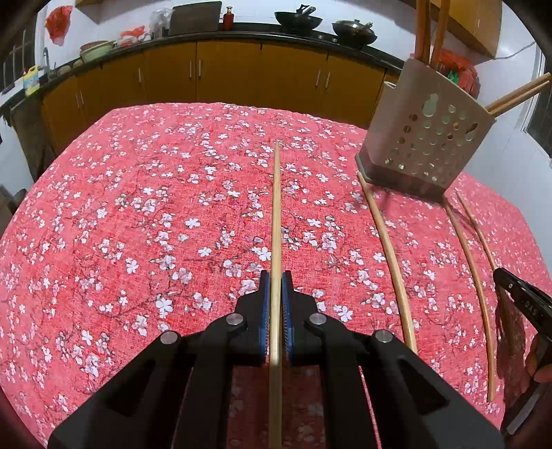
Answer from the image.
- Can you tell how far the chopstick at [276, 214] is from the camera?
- about 163 mm
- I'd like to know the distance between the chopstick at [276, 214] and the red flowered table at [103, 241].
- about 142 mm
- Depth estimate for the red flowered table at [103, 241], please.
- about 126 mm
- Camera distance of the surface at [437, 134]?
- about 156 mm
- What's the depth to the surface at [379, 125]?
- about 188 mm
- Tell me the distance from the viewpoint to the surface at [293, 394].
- about 88 mm
